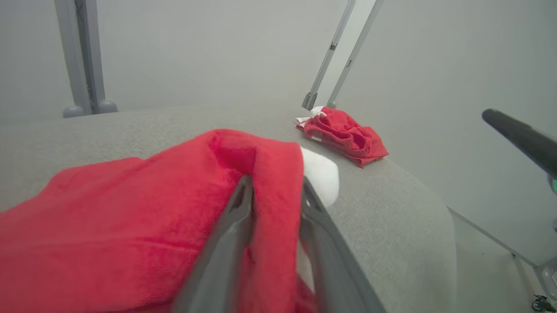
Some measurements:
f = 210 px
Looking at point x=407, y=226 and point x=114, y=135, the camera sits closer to point x=114, y=135.
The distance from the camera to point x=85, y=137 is 23 cm.
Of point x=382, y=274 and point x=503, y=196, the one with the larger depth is point x=503, y=196.
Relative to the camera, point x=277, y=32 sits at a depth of 79 cm.
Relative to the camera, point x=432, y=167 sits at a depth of 91 cm.
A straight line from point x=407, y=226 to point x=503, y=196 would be 75 cm long.
